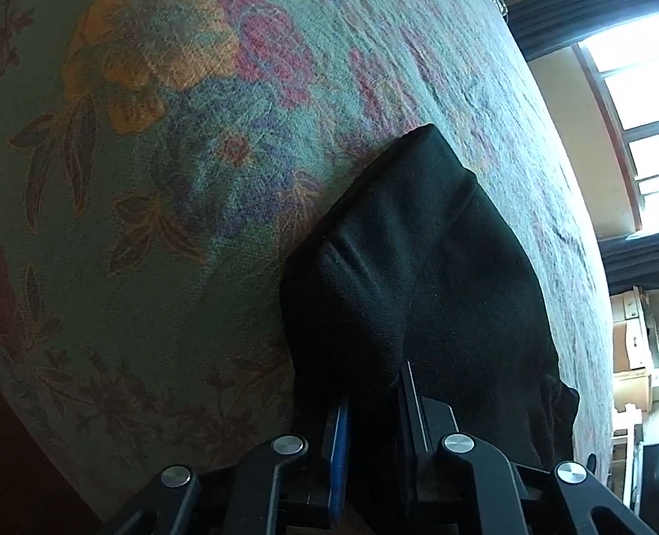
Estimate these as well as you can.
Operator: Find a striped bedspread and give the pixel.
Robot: not in view
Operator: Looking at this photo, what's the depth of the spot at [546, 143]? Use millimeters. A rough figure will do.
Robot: 702
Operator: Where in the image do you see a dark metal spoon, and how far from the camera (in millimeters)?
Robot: not found
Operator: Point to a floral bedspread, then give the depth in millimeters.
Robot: [143, 120], 100 mm
